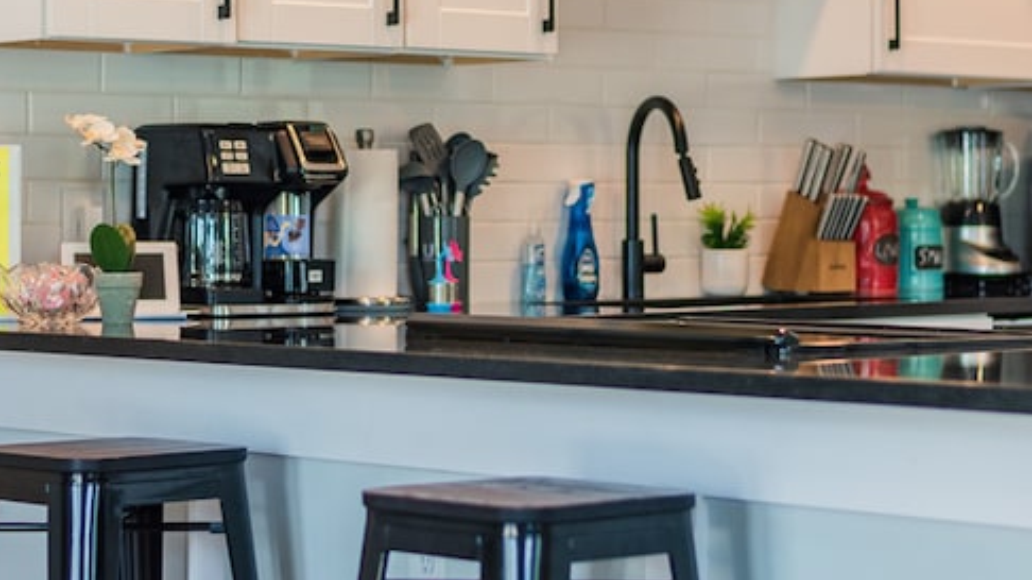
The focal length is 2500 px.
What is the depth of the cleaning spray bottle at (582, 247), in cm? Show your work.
Endpoints: (580, 183), (579, 314)
Actual size ~ 28.1 cm
Apparent size = sqrt((580 - 579)**2 + (314 - 183)**2) = 131 px
Distance = focal length * actual size / apparent size = 2500 * 28.1 / 131 = 536.3 cm
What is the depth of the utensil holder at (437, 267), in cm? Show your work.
Endpoints: (437, 207), (437, 315)
Actual size ~ 21.6 cm
Apparent size = 315 - 207 = 108 px
Distance = focal length * actual size / apparent size = 2500 * 21.6 / 108 = 500.0 cm
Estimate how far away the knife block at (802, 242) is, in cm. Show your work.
Endpoints: (793, 192), (794, 295)
Actual size ~ 23.8 cm
Apparent size = sqrt((794 - 793)**2 + (295 - 192)**2) = 103 px
Distance = focal length * actual size / apparent size = 2500 * 23.8 / 103 = 577.7 cm
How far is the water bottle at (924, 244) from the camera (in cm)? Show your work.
Endpoints: (916, 199), (916, 304)
Actual size ~ 24.9 cm
Apparent size = 304 - 199 = 105 px
Distance = focal length * actual size / apparent size = 2500 * 24.9 / 105 = 592.9 cm
